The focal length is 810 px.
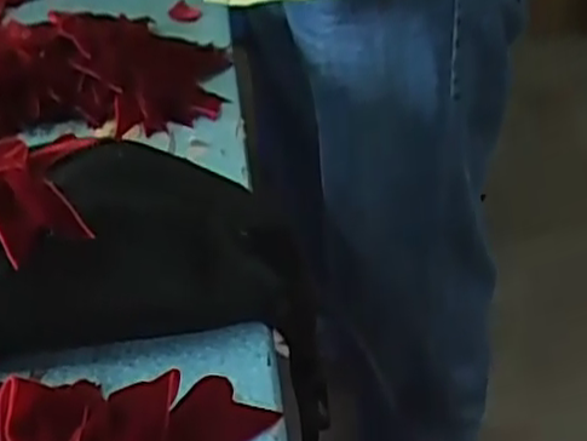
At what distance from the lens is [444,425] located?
1.054m

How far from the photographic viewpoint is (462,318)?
96.5 cm

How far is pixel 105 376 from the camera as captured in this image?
42.3 centimetres

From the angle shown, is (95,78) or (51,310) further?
(95,78)

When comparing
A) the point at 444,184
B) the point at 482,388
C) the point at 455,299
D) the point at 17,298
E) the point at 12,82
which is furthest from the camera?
the point at 482,388

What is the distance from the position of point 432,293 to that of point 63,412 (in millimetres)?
595

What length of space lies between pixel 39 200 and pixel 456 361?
710 mm

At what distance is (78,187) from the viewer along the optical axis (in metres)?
0.413

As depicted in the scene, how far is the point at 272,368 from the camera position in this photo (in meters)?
0.424

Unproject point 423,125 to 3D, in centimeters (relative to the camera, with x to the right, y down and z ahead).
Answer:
(12.7, -9.3, 80.2)

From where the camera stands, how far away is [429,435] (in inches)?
41.13

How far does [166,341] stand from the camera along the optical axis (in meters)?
0.440

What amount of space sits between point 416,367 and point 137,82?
0.497 meters

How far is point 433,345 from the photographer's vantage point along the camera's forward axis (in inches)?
37.58

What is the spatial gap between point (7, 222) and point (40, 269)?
2.8 centimetres

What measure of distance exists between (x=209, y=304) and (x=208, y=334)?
26 mm

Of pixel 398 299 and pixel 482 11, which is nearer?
pixel 482 11

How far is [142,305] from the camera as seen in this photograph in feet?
1.412

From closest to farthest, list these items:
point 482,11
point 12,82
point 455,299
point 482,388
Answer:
point 12,82 < point 482,11 < point 455,299 < point 482,388

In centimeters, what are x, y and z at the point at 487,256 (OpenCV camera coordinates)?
(22.1, 4.1, 94.2)

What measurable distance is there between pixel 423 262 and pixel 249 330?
16.90 inches

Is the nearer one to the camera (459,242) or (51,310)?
(51,310)

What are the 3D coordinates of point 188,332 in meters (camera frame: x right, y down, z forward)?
(-0.058, 0.062, 0.447)
